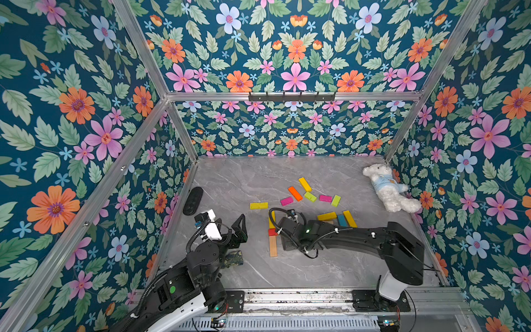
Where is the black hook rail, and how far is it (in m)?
(301, 97), 0.935 m
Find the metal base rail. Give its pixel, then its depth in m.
(431, 301), 0.767 m
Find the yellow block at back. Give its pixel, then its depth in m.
(304, 183), 1.094 m
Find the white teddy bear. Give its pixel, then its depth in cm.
(383, 180), 99.2 cm
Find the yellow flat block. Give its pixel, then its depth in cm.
(264, 205), 101.4 cm
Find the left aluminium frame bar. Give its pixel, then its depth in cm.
(55, 259), 47.7 cm
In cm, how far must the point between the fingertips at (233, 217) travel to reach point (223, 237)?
10.7
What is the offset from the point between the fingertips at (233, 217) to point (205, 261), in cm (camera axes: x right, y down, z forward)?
-1.4, 5.6, -21.6
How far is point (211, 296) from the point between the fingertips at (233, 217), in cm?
25.3
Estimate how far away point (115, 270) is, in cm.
68.7
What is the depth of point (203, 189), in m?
1.075
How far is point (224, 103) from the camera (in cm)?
99.1
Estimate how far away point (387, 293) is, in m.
0.615
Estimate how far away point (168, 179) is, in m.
1.019
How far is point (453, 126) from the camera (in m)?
0.799
